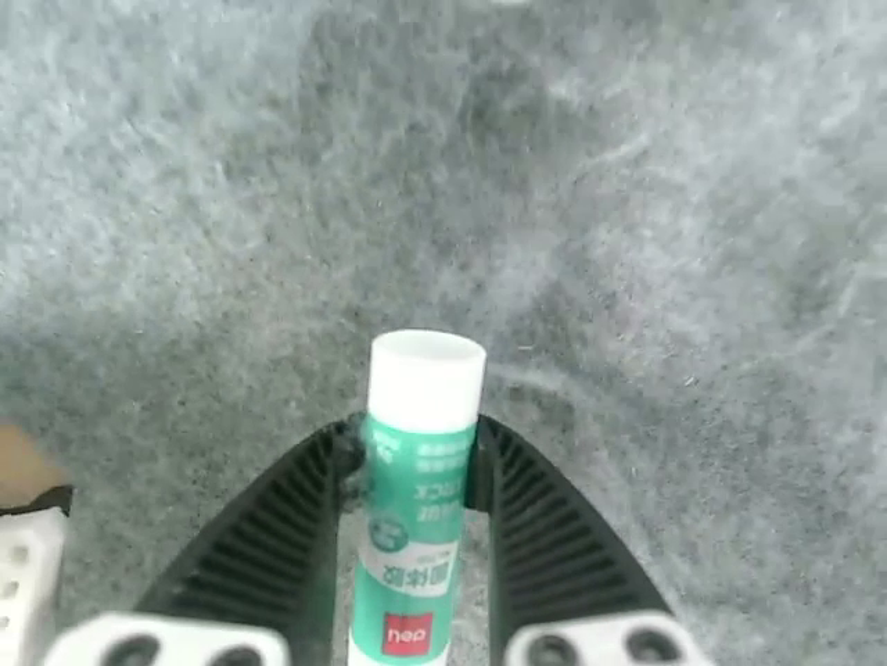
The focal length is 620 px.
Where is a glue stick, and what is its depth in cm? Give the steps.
Location: (420, 471)
Opposite edges: (364, 495), (464, 507)
Apparent size = √((464 - 364)² + (507 - 495)²) = 101 px
Actual size ≈ 2.0 cm
Depth = focal length · actual size / apparent size = 620 · 2.0 / 101 = 12.3 cm
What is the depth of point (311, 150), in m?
0.17
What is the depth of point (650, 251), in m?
0.17
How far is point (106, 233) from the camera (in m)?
0.17
